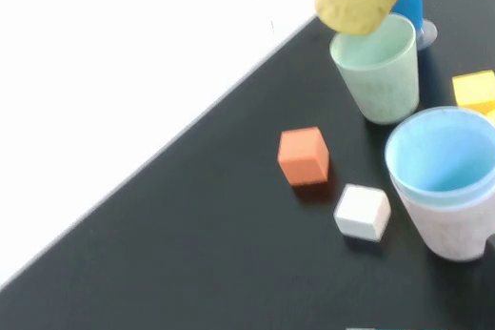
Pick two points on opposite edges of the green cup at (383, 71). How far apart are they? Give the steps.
True span ≈ 6.8 cm
Edges: (346, 85), (416, 59)
Span in the image = √((416 − 346)² + (85 − 59)²) = 75 px
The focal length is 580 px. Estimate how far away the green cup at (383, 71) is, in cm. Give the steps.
Distance = focal length × true span / span in the image = 580 × 6.8 / 75 = 52.6 cm
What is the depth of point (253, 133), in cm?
62.7
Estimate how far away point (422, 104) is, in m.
0.577
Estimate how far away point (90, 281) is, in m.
0.540
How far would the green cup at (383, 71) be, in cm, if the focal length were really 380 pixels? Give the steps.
Distance = focal length × true span / span in the image = 380 × 6.8 / 75 = 34.5 cm
